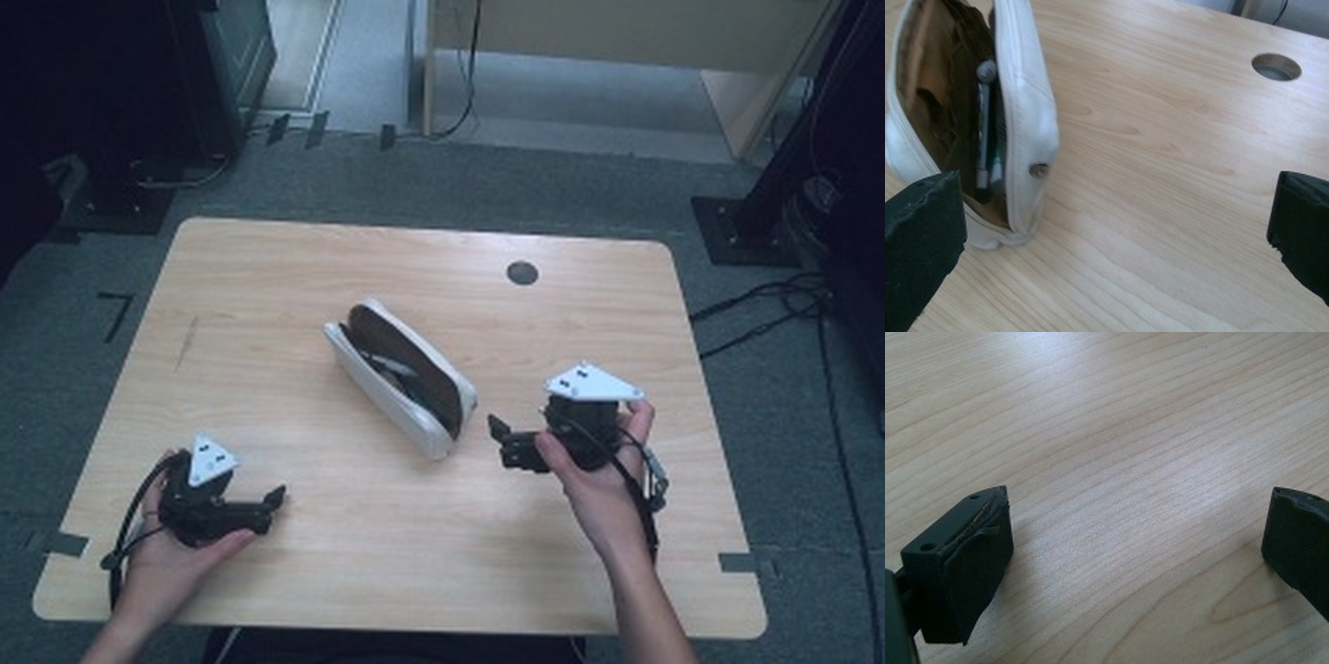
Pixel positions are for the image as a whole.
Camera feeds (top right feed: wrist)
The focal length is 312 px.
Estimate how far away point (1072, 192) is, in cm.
24.0
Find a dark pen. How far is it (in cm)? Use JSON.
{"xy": [984, 124], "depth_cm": 22.4}
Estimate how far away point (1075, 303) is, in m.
0.192
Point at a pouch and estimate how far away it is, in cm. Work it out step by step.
Pixel: (1024, 118)
Endpoints: (885, 119), (1055, 119)
Span in pixels = 1055 - 885 = 170 px
True span ≈ 8.1 cm
Distance = focal length * true span / span in pixels = 312 * 8.1 / 170 = 14.9 cm
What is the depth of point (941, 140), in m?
0.175
